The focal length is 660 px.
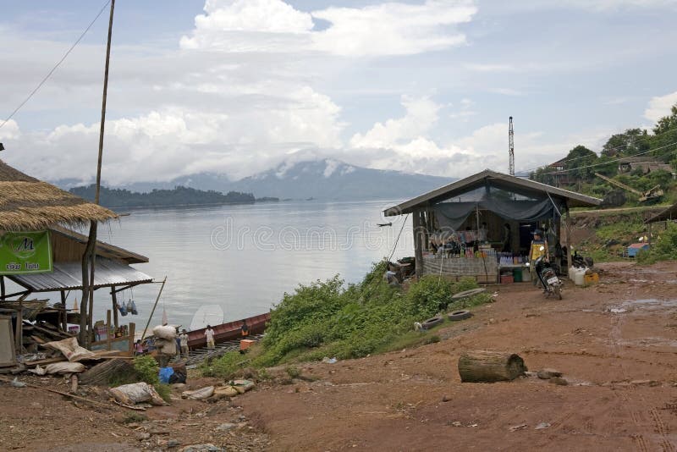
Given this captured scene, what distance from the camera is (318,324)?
18672 mm

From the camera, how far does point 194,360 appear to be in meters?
24.8

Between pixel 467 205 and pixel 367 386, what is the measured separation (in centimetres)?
1007

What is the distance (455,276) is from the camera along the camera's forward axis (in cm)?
1930

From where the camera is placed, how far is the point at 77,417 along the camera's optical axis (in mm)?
8672

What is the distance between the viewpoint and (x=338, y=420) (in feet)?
27.8

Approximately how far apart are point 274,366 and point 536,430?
994 cm

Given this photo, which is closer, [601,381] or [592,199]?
[601,381]

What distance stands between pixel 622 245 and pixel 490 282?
64.3ft

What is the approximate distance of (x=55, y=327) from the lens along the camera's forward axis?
1323cm

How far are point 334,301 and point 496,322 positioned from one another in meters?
7.76

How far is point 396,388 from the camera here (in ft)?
32.5

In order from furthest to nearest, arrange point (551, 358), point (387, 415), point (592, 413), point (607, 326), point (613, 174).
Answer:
point (613, 174) → point (607, 326) → point (551, 358) → point (387, 415) → point (592, 413)

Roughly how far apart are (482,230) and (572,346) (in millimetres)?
9516

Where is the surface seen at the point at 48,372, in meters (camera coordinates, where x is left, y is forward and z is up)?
(4.53, 10.25, -2.28)

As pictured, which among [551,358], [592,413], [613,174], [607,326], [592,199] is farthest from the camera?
[613,174]

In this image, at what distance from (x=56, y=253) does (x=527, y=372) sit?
11.1 m

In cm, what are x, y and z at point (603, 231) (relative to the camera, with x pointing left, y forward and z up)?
(-1662, 4106, -34)

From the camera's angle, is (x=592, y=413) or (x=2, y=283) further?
(x=2, y=283)

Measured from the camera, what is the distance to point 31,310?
42.8 ft

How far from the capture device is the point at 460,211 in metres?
19.6

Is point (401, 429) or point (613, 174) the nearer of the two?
point (401, 429)

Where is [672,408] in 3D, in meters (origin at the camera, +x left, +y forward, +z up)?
(-3.56, 7.00, -1.95)
